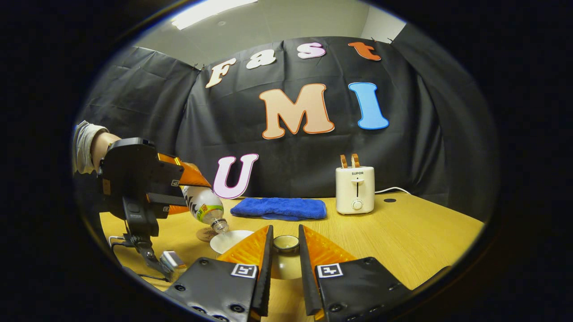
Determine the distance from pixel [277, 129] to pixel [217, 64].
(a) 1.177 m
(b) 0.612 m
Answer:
a
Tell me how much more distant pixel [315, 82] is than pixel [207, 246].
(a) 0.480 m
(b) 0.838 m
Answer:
a
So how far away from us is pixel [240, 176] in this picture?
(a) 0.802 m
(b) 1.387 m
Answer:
a
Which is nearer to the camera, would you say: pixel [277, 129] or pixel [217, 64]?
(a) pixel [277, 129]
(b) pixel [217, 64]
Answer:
a
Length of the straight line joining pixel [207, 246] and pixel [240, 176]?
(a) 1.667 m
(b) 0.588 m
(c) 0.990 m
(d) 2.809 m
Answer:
b
